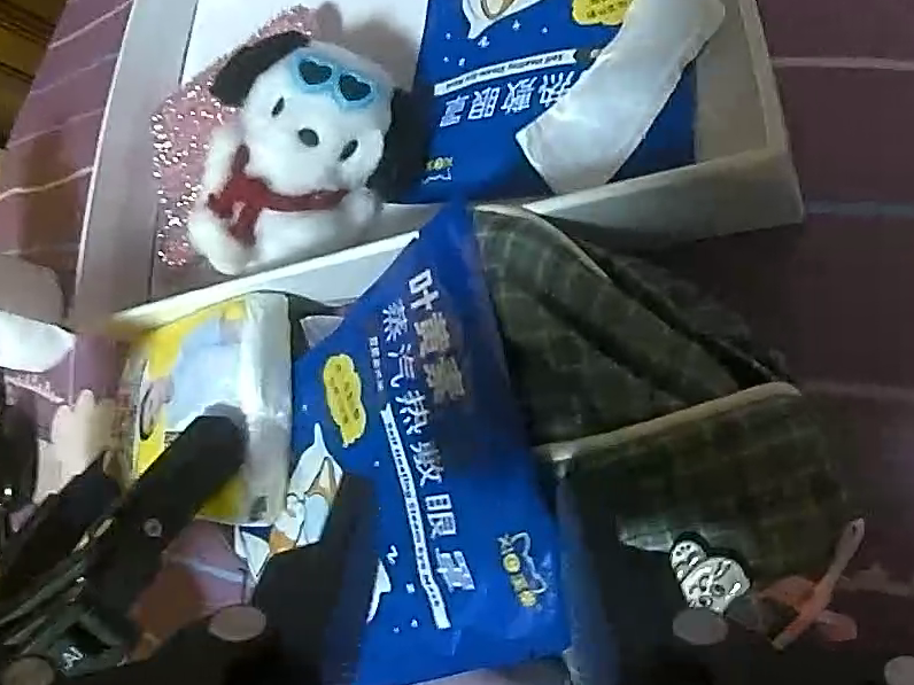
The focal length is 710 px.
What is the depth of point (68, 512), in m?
0.228
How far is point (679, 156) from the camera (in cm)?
17.1
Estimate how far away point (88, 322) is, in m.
0.254
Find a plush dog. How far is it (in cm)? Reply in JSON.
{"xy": [320, 138], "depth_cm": 19.8}
